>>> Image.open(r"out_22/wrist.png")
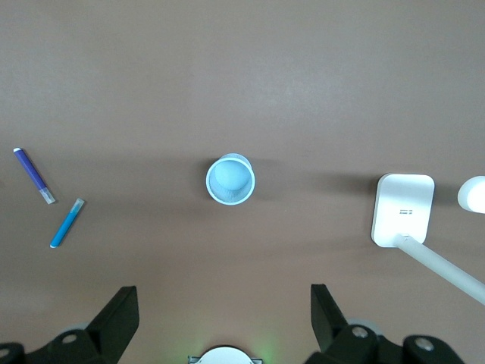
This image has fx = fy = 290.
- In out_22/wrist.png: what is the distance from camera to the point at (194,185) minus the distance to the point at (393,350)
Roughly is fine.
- Approx. 539 millimetres.
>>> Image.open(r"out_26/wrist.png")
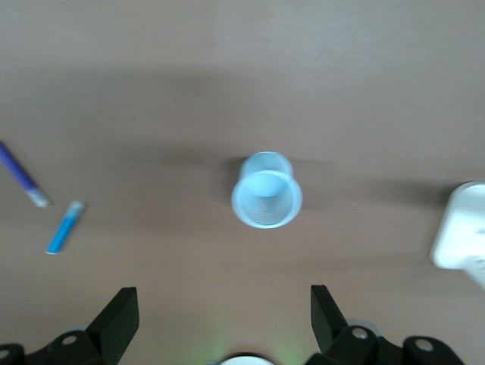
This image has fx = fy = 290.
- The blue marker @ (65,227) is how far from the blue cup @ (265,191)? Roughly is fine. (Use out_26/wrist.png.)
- Approx. 374 millimetres.
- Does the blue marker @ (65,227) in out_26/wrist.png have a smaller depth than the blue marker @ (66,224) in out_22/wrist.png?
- Yes.
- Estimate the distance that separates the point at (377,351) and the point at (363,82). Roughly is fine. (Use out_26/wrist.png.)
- Approx. 411 millimetres.
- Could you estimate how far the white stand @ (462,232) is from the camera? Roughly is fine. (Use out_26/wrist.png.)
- Approx. 501 millimetres.
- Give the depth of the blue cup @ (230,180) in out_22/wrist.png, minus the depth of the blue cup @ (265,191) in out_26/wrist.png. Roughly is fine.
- 132 millimetres.
